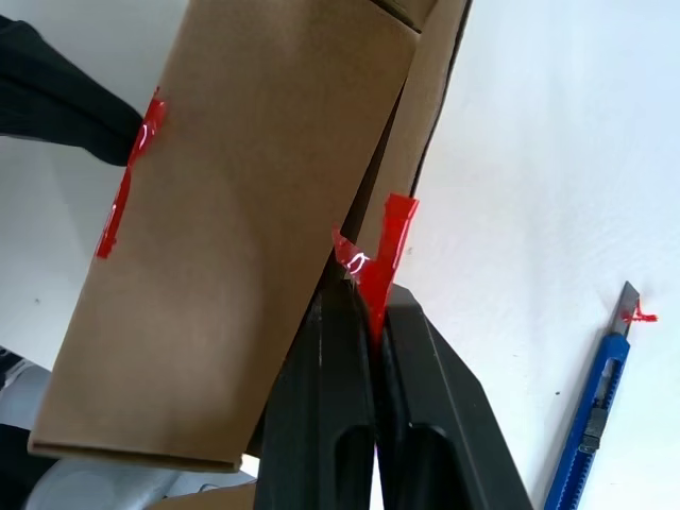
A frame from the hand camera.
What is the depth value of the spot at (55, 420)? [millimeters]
The depth is 104 mm.
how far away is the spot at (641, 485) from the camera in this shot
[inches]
Somewhere near 8.5 in.
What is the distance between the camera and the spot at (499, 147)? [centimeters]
About 20.6 cm.
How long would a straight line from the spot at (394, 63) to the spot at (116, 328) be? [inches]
That's roughly 4.4 in.
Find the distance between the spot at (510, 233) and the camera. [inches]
Estimated at 8.2 in.
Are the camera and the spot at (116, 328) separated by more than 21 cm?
No.
